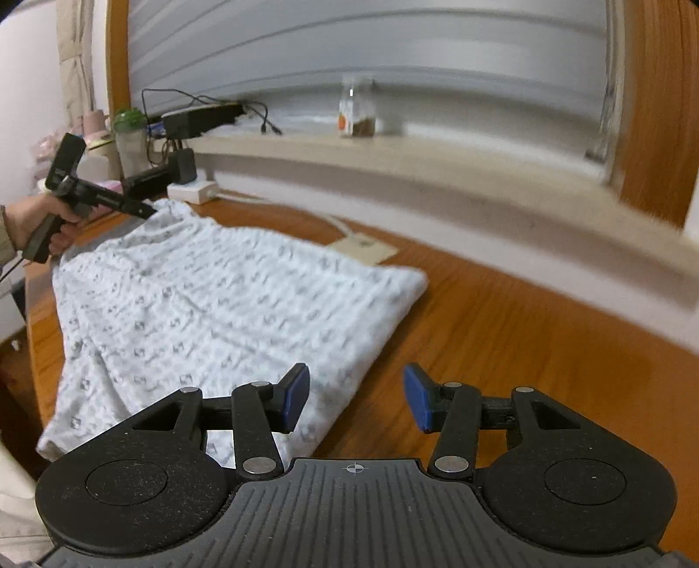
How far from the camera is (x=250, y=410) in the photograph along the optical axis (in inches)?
3.04

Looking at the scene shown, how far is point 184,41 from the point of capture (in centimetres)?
55.6

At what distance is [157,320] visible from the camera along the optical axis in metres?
0.25

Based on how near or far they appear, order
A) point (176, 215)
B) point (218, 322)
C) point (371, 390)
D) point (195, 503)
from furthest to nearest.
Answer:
point (176, 215) → point (218, 322) → point (371, 390) → point (195, 503)

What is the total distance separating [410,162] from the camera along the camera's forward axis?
30.9 cm

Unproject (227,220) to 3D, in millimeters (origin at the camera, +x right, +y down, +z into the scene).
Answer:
(-195, -101, 461)

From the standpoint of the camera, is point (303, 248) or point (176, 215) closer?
point (303, 248)

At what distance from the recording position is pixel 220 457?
14.2 centimetres

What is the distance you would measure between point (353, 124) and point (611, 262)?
0.35 meters

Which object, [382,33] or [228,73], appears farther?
[228,73]

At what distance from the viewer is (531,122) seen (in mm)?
319

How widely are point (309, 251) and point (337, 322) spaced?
0.350 ft

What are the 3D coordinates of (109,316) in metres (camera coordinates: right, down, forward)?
(-0.234, 0.028, 0.245)

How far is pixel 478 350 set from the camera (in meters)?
0.24

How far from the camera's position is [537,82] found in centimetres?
26.9

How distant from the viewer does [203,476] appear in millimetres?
49

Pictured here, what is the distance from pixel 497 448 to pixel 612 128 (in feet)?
1.03

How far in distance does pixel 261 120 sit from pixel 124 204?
0.30m

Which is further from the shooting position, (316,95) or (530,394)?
(316,95)

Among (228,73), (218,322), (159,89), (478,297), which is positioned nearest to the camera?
(218,322)

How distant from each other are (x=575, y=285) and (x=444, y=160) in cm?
19.0

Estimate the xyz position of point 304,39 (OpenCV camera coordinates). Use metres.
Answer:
(-0.082, -0.391, 0.404)

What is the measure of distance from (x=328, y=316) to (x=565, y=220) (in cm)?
21.9
